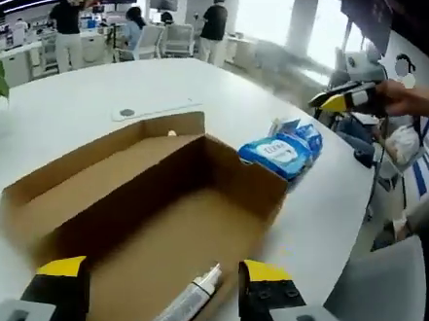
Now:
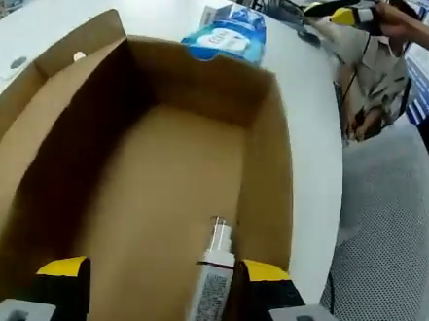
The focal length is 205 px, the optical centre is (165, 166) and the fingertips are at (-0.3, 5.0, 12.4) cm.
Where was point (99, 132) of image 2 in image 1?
[166, 187]
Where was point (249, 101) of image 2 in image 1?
[268, 200]
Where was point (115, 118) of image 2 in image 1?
[179, 183]
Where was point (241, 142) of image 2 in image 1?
[255, 228]
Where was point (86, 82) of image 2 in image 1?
[171, 154]
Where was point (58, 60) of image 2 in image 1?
[158, 130]
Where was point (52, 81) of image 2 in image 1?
[148, 140]
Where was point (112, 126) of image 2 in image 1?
[175, 187]
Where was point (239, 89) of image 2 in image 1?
[263, 190]
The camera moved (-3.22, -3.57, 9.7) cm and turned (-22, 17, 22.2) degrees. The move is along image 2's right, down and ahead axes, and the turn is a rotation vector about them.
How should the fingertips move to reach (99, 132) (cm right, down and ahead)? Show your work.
Same point in image 1: (166, 187)
Lens distortion: too large to triangulate
Estimated depth ~ 17.9 cm
Right of the camera ~ -6.0 cm
Down from the camera ~ -3.1 cm
From the fingertips = (right, down, depth) - fingertips = (-6.0, -3.1, 17.9) - (-0.3, 5.0, 12.4) = (-5.7, -8.1, 5.5) cm
Between the fingers? no
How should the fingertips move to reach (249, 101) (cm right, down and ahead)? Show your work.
Same point in image 1: (268, 200)
Lens distortion: too large to triangulate
Estimated depth ~ 19.6 cm
Right of the camera ~ 8.9 cm
Down from the camera ~ -6.9 cm
From the fingertips = (right, down, depth) - fingertips = (8.9, -6.9, 19.6) - (-0.3, 5.0, 12.4) = (9.2, -11.9, 7.2) cm
Between the fingers? no
